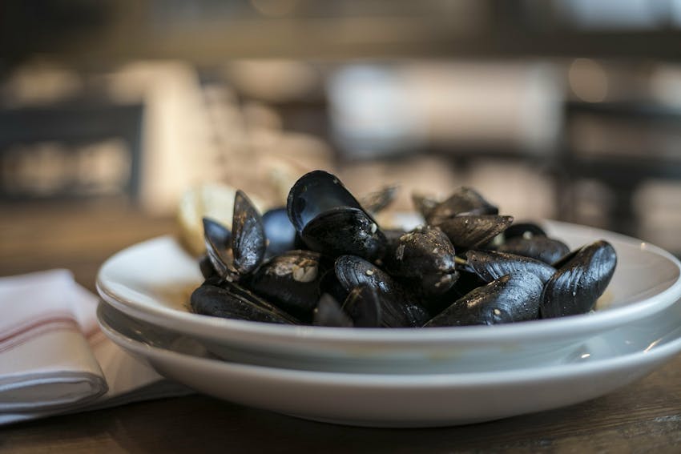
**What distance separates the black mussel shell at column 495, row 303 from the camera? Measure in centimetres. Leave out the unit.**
47.2

